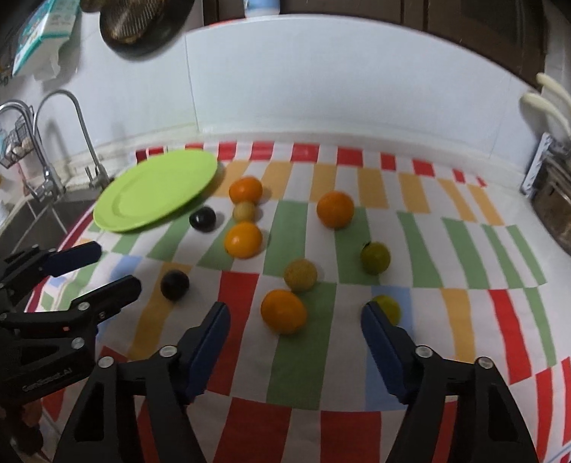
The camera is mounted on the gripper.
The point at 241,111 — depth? 36.4 centimetres
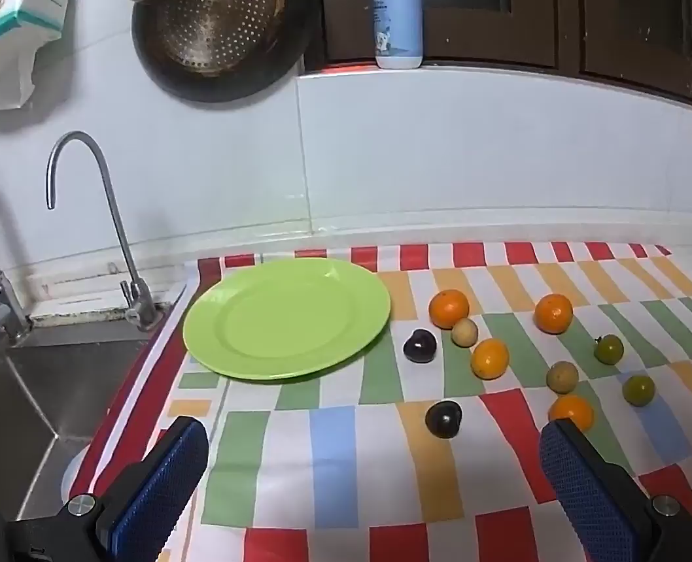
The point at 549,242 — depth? 51.7 centimetres
